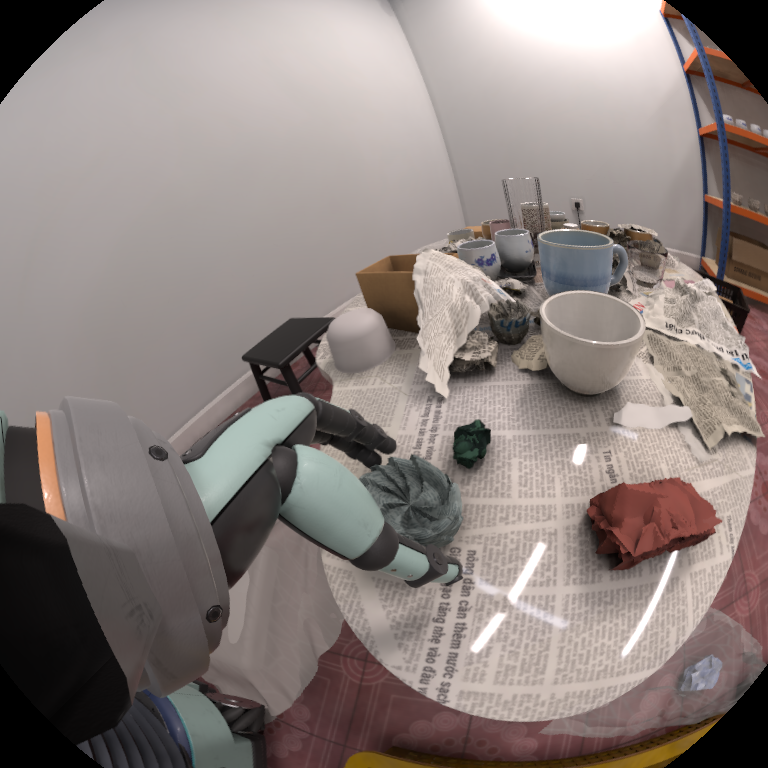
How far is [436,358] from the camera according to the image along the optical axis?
9.83 inches

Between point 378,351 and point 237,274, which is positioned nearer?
point 378,351

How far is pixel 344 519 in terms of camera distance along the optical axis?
7.3cm

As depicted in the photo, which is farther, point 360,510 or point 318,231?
point 318,231

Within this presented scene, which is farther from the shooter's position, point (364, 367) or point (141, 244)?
point (141, 244)

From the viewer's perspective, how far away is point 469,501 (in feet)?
0.55

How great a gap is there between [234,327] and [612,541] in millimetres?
1251

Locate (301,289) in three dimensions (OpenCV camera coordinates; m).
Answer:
(-0.383, -0.438, 1.243)

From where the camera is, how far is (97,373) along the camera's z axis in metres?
0.67

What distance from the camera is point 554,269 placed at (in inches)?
10.48

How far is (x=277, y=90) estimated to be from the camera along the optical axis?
76.6 centimetres

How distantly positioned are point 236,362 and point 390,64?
219.3 centimetres

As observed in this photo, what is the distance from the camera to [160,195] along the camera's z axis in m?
0.66

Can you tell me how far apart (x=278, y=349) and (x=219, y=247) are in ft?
1.75

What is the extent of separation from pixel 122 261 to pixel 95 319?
0.23m

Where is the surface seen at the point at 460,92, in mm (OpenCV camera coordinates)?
(554, -2110, 1246)

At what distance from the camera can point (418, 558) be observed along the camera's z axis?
0.09m

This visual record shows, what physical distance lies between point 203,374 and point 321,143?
122.9cm

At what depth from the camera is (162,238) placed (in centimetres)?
73.5

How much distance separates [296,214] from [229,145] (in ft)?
1.53

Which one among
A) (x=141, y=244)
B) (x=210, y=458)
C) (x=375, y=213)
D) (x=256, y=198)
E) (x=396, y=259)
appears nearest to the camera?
(x=210, y=458)

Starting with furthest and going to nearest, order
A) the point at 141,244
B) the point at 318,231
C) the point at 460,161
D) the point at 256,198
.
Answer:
the point at 460,161 → the point at 318,231 → the point at 256,198 → the point at 141,244

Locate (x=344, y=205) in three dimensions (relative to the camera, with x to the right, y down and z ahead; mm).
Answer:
(-202, -915, 1264)
